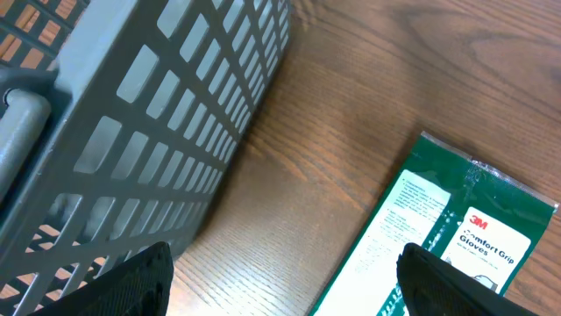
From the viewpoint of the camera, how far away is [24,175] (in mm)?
103

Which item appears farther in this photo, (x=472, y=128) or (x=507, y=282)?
(x=472, y=128)

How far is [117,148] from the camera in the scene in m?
0.141

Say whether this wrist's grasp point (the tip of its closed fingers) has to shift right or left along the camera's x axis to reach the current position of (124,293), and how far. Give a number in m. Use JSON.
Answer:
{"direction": "left", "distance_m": 0.039}

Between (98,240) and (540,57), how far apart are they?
484 millimetres

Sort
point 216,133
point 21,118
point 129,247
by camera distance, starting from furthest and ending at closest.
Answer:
point 216,133
point 129,247
point 21,118

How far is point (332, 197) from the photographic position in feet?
1.104

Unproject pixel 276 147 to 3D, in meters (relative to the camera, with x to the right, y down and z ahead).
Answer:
(-0.008, -0.015, 0.359)

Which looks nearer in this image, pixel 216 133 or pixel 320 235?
pixel 216 133

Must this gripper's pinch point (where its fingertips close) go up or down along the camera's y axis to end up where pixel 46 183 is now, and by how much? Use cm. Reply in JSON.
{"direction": "up", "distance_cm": 2.4}

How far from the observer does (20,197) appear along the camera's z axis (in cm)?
10.3

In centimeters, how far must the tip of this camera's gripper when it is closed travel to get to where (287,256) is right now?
24.7

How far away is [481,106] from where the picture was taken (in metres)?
0.337

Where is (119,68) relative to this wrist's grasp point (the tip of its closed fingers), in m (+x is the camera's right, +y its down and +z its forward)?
(-0.067, -0.072, 0.023)

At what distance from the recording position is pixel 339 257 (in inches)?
12.66

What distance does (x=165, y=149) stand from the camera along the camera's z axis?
18.7 centimetres

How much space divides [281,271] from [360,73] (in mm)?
263

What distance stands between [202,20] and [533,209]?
33.2 centimetres

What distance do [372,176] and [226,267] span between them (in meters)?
0.202

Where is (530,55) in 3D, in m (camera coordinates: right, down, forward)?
(0.301, -0.125, 0.342)

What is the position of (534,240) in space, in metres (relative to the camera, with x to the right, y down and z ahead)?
(0.237, 0.077, 0.265)

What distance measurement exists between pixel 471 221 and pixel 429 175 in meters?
0.056

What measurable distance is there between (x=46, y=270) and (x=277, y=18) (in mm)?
256

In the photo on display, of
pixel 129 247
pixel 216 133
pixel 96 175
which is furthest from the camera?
pixel 216 133

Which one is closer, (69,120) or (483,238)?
(69,120)

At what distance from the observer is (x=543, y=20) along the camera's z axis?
1.146 ft

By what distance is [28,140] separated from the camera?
0.100 meters
